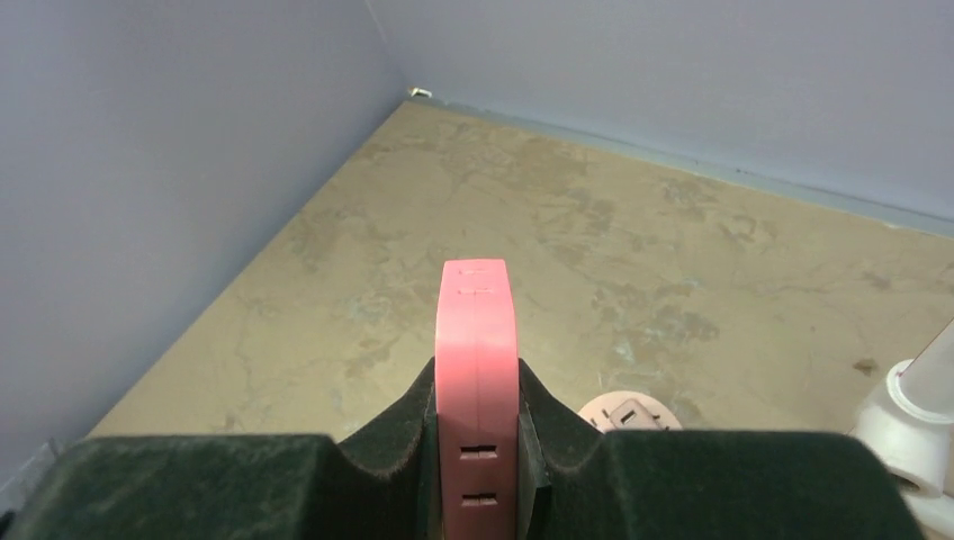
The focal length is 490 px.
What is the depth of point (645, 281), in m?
0.515
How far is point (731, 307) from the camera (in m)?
0.473
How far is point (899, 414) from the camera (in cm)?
24.5
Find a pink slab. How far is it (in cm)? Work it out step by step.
Position in the image: (477, 326)
Edges: (435, 399), (519, 399)
Size in the image = 519 − 435 = 84 px
Physical size ≈ 1.6 cm
Distance from the camera = focal length × physical size / size in the image = 490 × 1.6 / 84 = 9.3 cm
